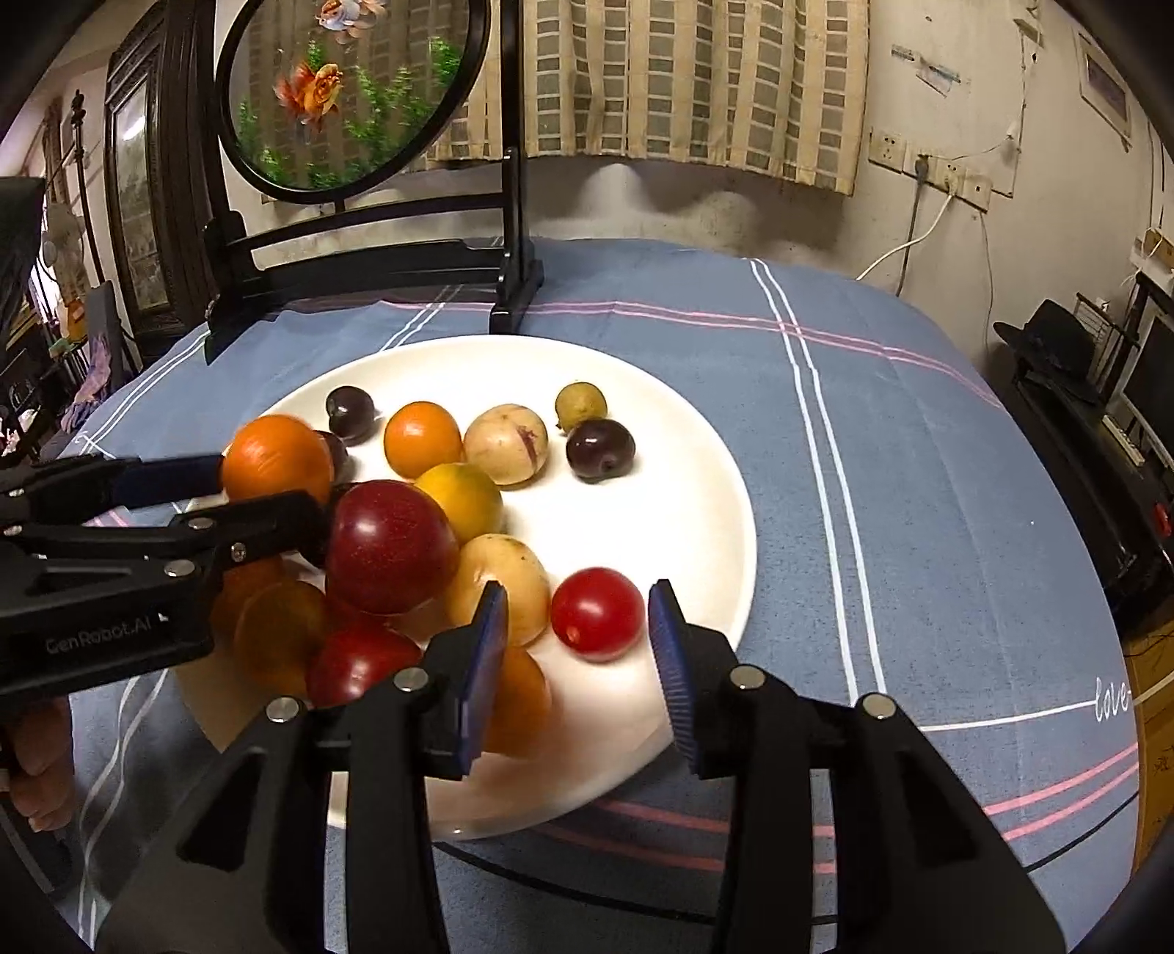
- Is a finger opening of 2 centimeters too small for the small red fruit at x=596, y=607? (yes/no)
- Yes.
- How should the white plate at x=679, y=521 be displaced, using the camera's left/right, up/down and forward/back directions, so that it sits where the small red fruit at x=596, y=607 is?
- 3.5 centimeters to the left, then 2.3 centimeters down, then 4.6 centimeters back.
